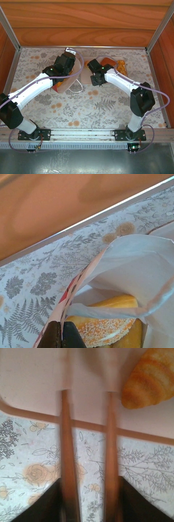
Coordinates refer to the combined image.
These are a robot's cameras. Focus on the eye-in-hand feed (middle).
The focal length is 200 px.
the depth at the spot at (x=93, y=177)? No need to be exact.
About 0.47 metres.
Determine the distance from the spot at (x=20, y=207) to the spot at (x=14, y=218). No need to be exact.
About 0.04 metres.
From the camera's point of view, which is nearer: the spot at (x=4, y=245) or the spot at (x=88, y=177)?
The spot at (x=88, y=177).
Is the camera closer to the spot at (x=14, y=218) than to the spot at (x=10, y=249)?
Yes.
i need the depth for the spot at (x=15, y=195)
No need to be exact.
About 0.45 metres.
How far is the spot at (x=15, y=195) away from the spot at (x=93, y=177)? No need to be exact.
About 0.19 metres.
